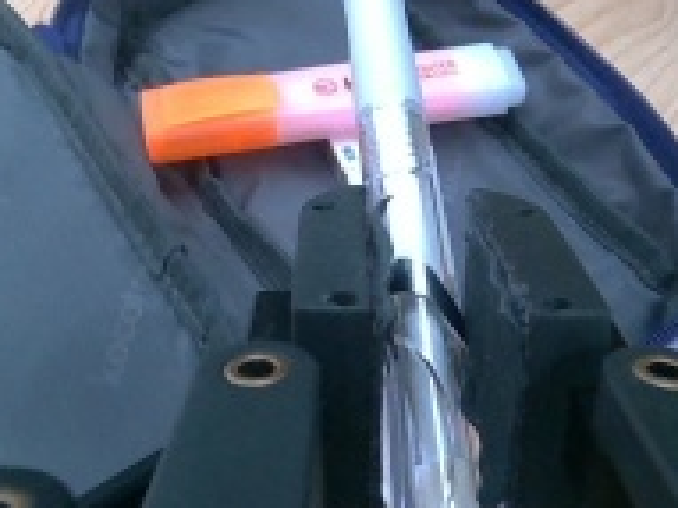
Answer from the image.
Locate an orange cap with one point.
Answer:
(214, 119)
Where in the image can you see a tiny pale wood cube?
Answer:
Not in view
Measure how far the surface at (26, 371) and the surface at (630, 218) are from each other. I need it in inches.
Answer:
Roughly 6.9 inches
